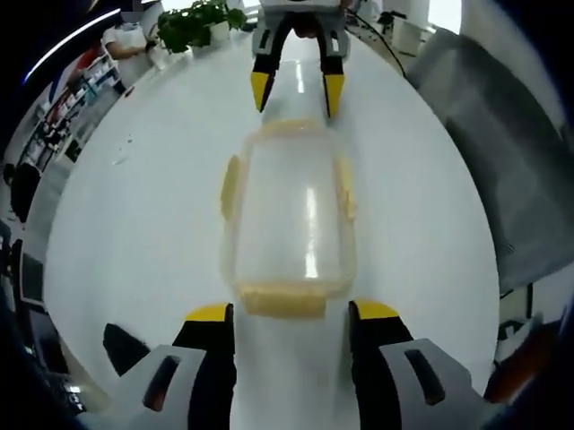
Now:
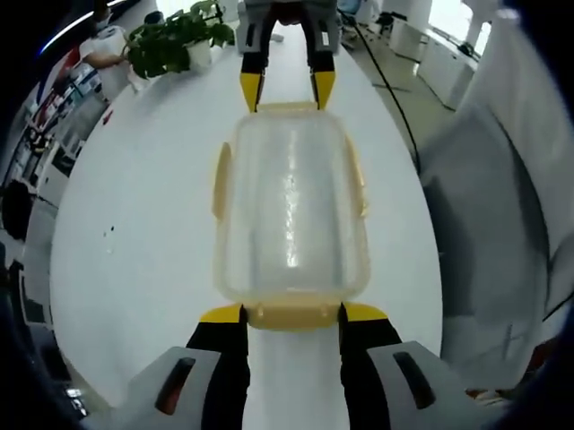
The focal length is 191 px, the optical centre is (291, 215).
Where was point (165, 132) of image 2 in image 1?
[191, 77]
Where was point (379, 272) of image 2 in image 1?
[392, 127]
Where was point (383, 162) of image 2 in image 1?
[378, 75]
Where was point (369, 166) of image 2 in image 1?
[366, 75]
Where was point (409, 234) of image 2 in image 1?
[412, 111]
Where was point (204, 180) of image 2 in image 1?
[226, 88]
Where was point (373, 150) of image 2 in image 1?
[369, 70]
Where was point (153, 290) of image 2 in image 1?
[157, 166]
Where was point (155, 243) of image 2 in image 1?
[172, 131]
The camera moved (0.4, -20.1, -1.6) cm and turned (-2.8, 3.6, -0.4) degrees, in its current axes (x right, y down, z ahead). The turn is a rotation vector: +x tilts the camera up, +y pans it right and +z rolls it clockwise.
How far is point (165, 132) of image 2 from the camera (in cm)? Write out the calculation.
Same point in image 1: (191, 77)
Lens distortion: too large to triangulate
Depth ≈ 34.5 cm
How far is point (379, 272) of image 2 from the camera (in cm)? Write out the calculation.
Same point in image 1: (392, 127)
Lens distortion: too large to triangulate
Depth ≈ 22.4 cm
